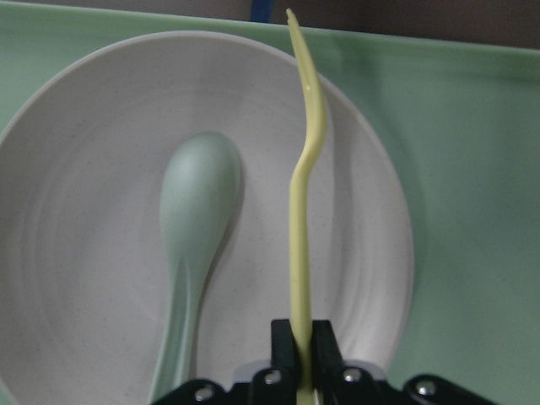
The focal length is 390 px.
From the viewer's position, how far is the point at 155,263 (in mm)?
198

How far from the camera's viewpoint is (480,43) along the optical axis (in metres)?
0.203

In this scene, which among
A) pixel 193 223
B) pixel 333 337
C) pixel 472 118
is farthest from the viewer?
pixel 472 118

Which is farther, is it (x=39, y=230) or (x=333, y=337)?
(x=39, y=230)

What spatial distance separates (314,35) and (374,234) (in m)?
0.107

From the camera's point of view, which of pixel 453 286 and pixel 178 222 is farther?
pixel 453 286

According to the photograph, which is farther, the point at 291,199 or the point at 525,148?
the point at 525,148

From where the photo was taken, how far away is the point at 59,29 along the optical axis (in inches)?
8.09

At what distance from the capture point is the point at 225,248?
0.640 ft

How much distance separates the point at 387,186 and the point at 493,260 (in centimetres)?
8.0

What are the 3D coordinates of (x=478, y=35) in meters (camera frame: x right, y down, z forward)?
(0.108, -0.088, 0.203)

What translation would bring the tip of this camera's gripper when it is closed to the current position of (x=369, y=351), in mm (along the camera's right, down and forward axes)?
(35, 13, 28)

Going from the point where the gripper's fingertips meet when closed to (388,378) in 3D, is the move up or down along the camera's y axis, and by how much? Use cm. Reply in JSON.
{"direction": "down", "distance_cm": 3.6}

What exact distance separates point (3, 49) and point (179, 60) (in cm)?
10.6

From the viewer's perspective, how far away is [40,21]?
20.5 cm

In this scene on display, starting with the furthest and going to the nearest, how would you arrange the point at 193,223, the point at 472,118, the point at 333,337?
the point at 472,118, the point at 193,223, the point at 333,337

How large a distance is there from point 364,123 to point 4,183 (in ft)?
0.571

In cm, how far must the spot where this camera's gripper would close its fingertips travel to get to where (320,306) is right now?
4.0

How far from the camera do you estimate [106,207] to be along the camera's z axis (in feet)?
0.659

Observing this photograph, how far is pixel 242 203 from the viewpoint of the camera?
194 mm

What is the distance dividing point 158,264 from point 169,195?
0.037 metres

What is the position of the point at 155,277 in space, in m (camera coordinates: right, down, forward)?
(-0.059, 0.037, 0.199)

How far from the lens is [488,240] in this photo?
210 mm

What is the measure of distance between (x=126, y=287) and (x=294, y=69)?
0.136 meters

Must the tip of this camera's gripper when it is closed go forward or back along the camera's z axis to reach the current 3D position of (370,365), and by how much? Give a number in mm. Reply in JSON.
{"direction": "back", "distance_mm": 38}

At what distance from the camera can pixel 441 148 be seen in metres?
0.206

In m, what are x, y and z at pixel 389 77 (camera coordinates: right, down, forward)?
(0.061, -0.066, 0.203)
